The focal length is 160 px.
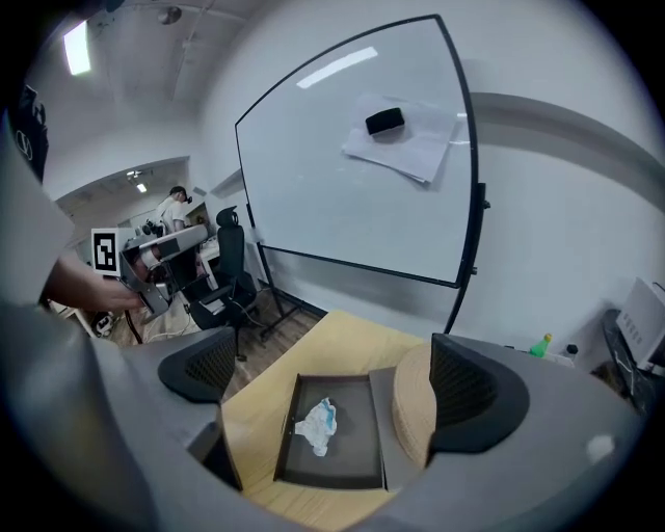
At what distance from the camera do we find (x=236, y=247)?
115.4 cm

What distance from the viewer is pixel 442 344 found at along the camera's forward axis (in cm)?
8.4

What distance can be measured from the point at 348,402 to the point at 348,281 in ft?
2.92

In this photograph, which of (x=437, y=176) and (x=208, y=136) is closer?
(x=437, y=176)

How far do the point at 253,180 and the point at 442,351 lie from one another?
3.683 ft

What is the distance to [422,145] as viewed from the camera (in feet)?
1.11

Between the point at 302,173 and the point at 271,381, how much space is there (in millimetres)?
760

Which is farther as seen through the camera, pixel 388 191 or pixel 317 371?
pixel 388 191

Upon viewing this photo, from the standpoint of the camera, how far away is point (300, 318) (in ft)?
5.16

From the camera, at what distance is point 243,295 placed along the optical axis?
1.21 meters

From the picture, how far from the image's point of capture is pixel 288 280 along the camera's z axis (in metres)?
1.70

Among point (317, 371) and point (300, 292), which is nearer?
point (317, 371)

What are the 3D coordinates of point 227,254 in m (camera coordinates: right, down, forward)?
(-0.941, -0.076, 1.244)

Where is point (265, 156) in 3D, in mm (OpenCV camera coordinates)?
(-361, -569, 710)

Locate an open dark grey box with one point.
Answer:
(329, 435)

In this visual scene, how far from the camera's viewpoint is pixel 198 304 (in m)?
1.16

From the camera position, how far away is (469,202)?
332 mm

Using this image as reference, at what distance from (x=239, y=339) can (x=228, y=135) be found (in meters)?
2.05
